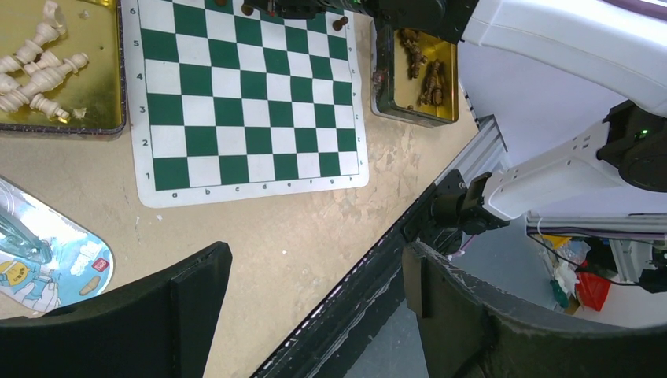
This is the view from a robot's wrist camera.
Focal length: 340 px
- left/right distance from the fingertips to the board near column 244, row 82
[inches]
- 4.6in left
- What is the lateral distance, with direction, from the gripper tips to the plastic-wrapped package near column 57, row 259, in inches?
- 10.5in left
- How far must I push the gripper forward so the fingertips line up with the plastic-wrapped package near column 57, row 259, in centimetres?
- 9.0cm
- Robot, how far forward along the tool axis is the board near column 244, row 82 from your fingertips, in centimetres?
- 32.5cm
